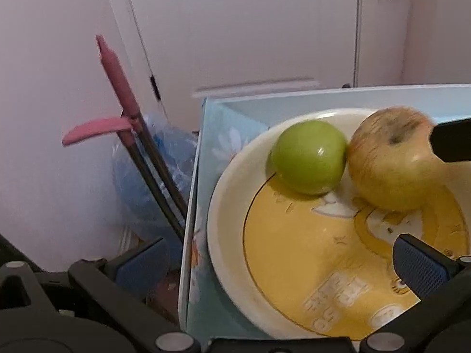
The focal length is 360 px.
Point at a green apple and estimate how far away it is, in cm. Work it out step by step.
Pixel: (307, 157)
Opposite edges: (292, 189), (329, 123)
Apparent span = √((329 − 292)² + (189 − 123)²) = 76 px
Physical span ≈ 5.3 cm
Depth = focal length × physical span / apparent span = 360 × 5.3 / 76 = 25.1 cm
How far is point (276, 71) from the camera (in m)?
1.291
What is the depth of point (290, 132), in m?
0.250
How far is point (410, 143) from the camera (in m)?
0.218
